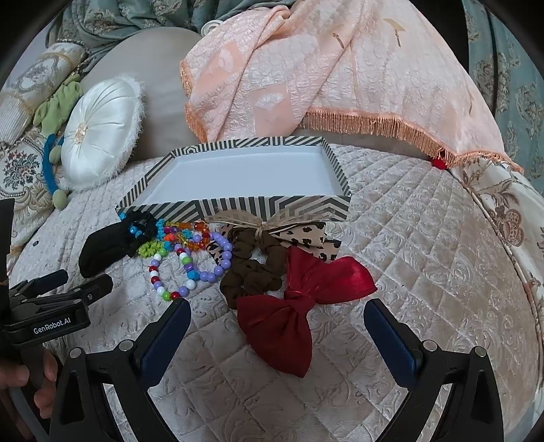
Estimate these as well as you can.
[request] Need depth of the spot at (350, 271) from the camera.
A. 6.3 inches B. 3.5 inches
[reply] A
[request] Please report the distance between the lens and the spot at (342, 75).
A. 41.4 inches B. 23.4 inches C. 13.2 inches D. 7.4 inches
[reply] C
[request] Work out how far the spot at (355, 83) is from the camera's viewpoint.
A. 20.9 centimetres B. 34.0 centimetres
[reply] B
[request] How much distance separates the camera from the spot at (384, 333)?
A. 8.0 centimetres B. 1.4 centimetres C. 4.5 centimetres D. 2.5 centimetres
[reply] A
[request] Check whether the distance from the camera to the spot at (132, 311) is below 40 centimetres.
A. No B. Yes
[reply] B
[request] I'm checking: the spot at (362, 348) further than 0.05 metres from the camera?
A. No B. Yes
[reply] B
